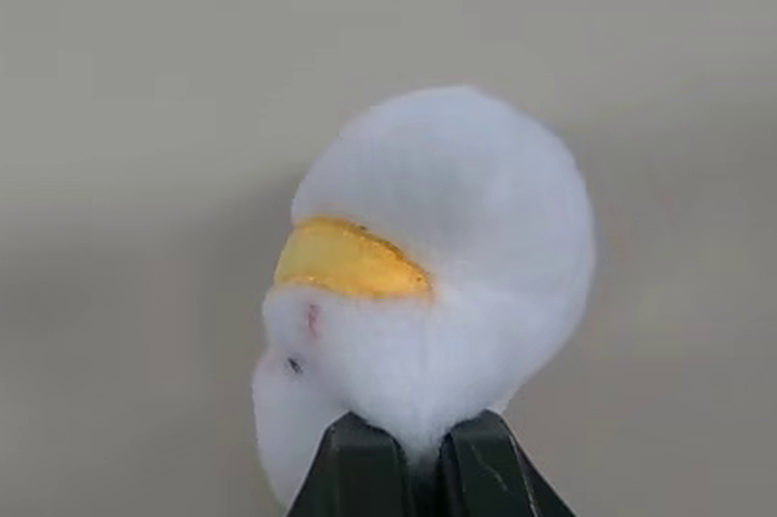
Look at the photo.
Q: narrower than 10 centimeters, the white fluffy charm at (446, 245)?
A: Yes
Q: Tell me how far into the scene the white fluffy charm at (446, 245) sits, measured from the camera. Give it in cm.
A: 8.6
